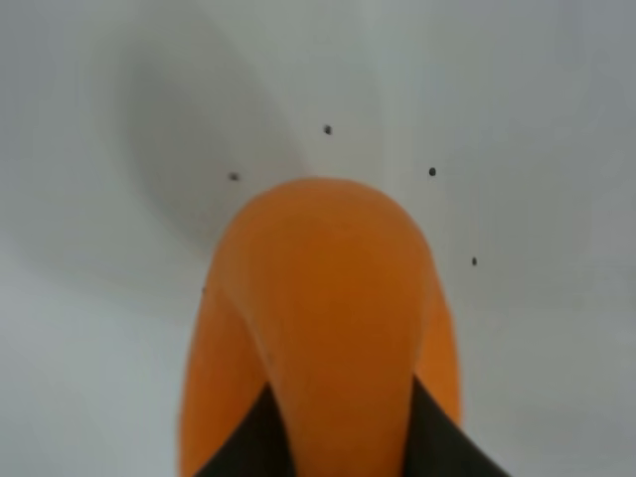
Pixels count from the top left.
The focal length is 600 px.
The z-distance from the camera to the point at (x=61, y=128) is 173 mm.
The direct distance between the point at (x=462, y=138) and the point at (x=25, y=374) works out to 166 mm.
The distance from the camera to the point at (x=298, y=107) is 171 mm.
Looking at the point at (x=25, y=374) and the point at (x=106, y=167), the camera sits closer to the point at (x=106, y=167).
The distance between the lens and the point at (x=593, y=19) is 160 mm.
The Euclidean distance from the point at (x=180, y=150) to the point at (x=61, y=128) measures 33 mm.
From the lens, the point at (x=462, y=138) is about 175 mm away.
